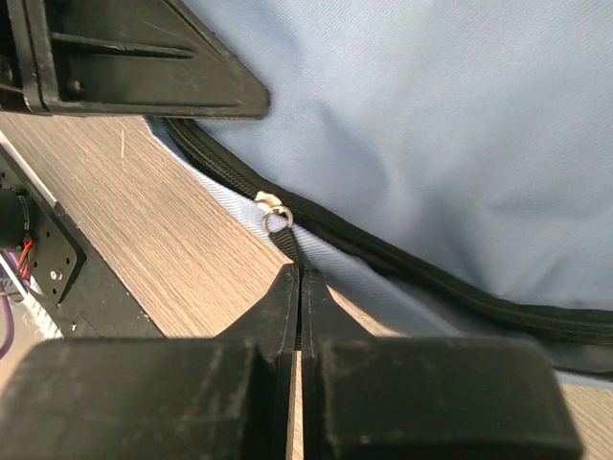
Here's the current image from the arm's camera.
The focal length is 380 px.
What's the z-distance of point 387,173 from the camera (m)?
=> 0.174 m
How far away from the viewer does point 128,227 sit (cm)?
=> 32.4 cm
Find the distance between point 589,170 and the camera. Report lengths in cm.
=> 14.9 cm
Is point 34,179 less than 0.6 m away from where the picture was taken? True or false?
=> True
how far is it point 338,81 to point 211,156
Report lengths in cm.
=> 6.8 cm
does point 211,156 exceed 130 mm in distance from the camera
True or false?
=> True
